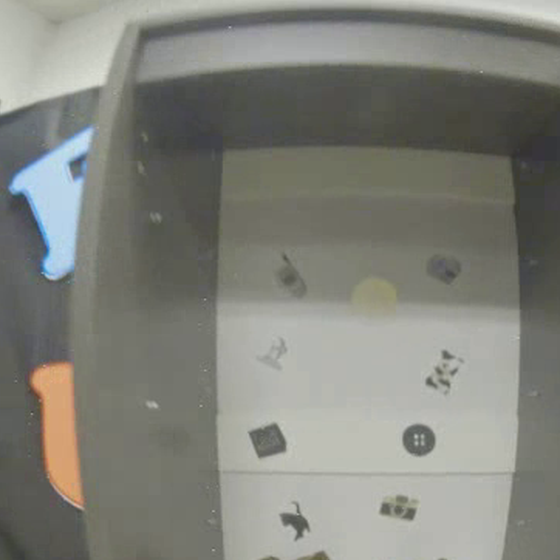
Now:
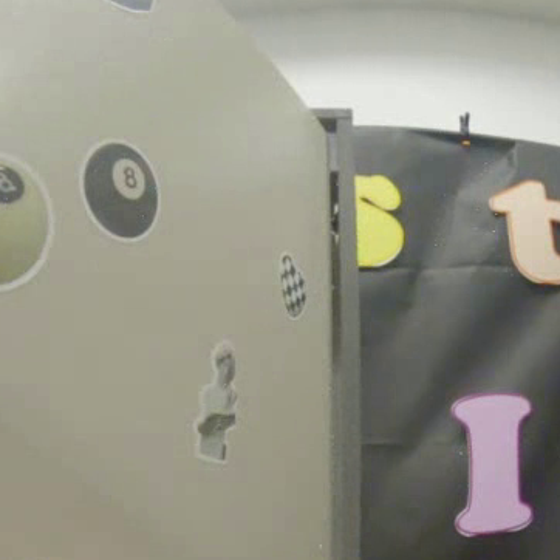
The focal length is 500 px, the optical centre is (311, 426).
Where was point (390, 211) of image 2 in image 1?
hidden
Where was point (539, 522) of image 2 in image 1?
out of view
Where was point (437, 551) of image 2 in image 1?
out of view
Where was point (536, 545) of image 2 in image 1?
out of view
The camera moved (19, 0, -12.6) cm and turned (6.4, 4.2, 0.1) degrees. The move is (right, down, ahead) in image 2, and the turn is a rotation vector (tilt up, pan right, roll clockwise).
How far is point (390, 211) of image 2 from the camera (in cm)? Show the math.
Match in image 1: hidden, so can't triangulate
Estimated depth ≈ 93.2 cm
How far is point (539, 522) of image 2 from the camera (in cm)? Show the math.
Match in image 1: out of view, so can't triangulate
Estimated depth ≈ 90.7 cm
